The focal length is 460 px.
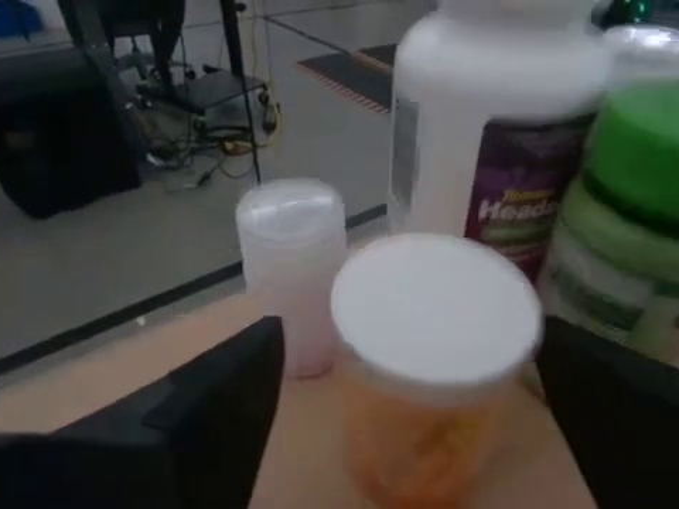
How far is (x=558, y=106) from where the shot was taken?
4.44 inches

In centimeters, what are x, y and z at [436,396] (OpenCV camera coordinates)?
(1.9, 2.7, 8.6)

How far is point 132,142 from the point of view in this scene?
2219 mm

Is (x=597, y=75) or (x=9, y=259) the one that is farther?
(x=9, y=259)

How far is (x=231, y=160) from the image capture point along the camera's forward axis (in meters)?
2.377

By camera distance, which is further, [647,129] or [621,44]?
[621,44]

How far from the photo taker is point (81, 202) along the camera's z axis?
2.131 m

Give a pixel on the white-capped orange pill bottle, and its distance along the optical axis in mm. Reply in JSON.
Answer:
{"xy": [434, 371], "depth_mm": 85}

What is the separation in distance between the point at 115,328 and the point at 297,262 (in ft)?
5.152

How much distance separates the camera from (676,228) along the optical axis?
0.323ft

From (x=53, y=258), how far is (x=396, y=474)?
6.604 ft

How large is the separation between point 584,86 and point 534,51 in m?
0.016

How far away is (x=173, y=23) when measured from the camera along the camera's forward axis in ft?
8.893

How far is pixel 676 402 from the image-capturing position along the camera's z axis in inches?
2.40

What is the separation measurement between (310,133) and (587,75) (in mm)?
2516

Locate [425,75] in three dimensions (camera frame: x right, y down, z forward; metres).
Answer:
(0.023, -0.049, 0.124)

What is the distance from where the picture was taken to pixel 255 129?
2585mm
